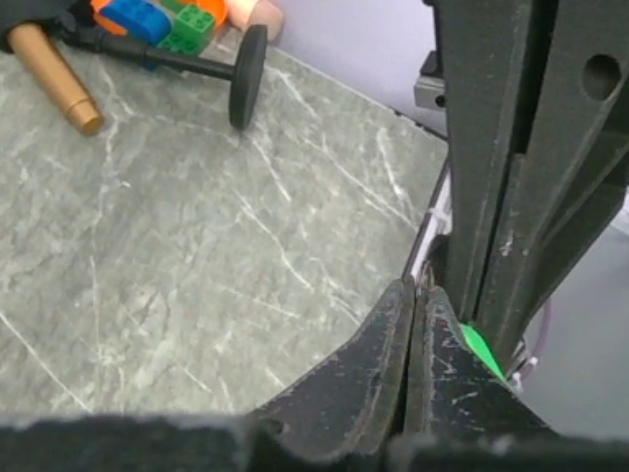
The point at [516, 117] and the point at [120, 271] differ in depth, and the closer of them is the point at [516, 117].
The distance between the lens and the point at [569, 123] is 5.6 inches.
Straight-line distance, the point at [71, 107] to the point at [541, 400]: 21.3 inches.
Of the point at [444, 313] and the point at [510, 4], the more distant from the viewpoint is the point at [510, 4].
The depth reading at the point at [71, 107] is 27.9 inches.
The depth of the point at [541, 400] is 27.8 inches.
